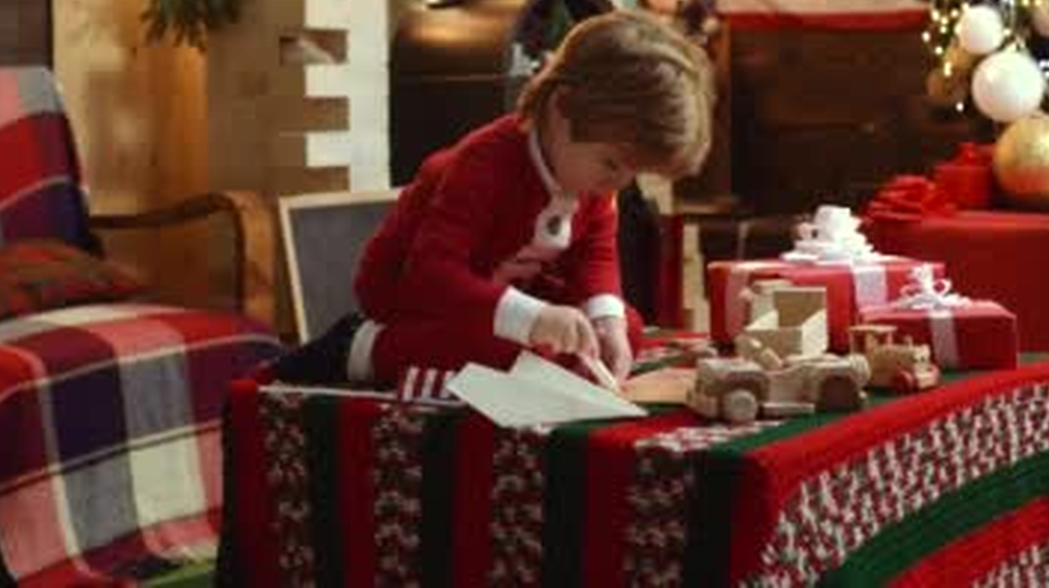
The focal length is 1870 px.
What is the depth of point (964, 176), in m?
4.590
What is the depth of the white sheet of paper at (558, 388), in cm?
220.3
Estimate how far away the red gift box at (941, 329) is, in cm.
253.5
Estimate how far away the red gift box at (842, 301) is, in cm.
287.1
